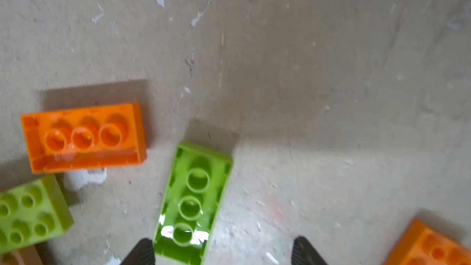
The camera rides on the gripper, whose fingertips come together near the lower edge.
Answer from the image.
(1) What is the depth gap between the gripper fingertips and the orange brick at (427, 262), along the approach direction only? (Unit: cm)
Solution: 2.1 cm
(2) What lateral and vertical jog brings the TCP onto the line toward the orange brick at (427, 262)? (Unit: cm)
Solution: 11.4 cm right, 3.8 cm down
(3) Left or right: which way must the jaws travel to line up with the lime brick at (24, 216)?
Solution: Left
(4) At what distance from the camera does the lime brick at (24, 216) appear? (Unit: cm)
Solution: 13.1 cm
